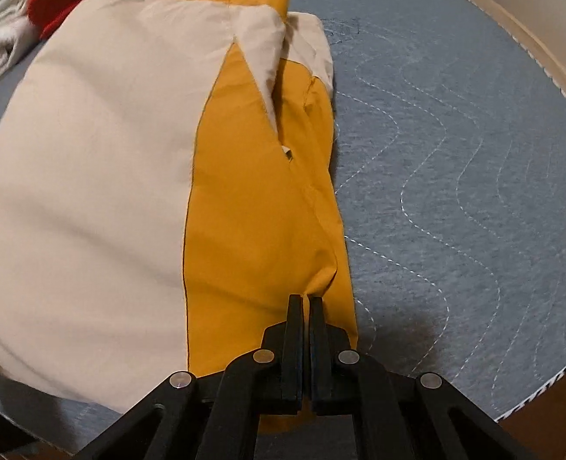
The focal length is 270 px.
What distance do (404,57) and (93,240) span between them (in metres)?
0.37

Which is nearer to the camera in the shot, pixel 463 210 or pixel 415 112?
pixel 463 210

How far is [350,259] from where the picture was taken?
17.6 cm

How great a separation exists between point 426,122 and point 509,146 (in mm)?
118

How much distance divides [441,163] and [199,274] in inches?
8.37

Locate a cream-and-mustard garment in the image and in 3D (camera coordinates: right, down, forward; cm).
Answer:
(128,164), at (-10.4, -4.3, 15.5)

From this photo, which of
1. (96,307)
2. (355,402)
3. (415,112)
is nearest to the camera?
(355,402)

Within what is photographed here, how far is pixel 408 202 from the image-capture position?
190 mm

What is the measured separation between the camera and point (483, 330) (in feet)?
0.50

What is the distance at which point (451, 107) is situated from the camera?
230 millimetres

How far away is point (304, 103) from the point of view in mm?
171

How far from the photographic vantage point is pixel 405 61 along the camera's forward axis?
10.15 inches

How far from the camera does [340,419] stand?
12.7 cm

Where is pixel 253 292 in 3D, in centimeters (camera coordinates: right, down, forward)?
(-1.5, 3.1, 13.0)

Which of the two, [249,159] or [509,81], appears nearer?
[249,159]

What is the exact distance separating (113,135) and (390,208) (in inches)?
8.38

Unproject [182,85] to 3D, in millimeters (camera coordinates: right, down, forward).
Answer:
(-77, -107, 170)

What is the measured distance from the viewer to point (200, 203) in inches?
5.90
